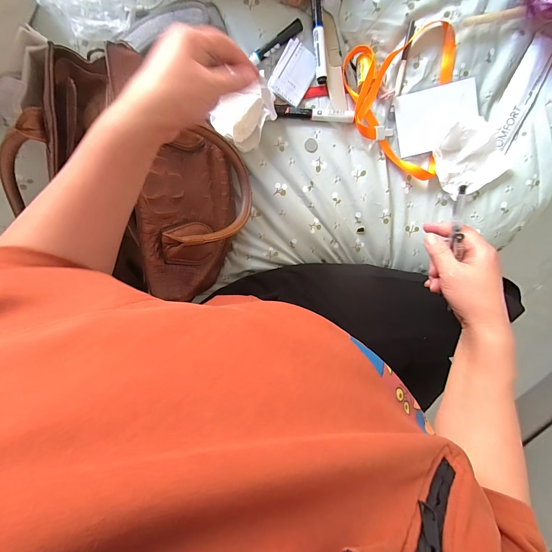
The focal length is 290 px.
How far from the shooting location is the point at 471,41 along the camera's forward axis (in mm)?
428

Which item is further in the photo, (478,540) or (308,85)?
(308,85)

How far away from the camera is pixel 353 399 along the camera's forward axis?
0.195 meters

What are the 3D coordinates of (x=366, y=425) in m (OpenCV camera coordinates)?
(0.059, 0.097, 0.186)

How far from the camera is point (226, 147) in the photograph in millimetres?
405

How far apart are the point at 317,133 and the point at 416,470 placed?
437 millimetres

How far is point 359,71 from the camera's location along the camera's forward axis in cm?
43.9

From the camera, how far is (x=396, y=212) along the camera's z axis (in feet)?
1.562

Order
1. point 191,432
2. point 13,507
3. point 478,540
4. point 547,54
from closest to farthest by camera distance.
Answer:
1. point 13,507
2. point 191,432
3. point 478,540
4. point 547,54

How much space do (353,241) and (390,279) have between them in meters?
0.096

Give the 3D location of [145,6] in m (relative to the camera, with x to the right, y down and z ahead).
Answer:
(-0.190, -0.392, 0.419)

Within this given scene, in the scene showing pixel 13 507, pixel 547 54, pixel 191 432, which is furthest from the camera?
pixel 547 54

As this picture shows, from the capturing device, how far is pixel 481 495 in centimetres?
20.4

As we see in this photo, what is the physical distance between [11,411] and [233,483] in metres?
0.086

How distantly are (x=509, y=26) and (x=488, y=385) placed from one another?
20.38 inches

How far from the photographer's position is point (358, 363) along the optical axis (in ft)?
0.712

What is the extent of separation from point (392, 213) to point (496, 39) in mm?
289

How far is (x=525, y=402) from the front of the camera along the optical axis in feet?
4.188

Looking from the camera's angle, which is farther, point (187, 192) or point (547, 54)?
point (547, 54)

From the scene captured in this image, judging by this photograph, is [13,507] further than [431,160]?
No

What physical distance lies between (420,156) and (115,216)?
0.451m

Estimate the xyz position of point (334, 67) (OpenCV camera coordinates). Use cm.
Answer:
(9.0, -32.0, 44.2)

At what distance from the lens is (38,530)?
0.245 feet
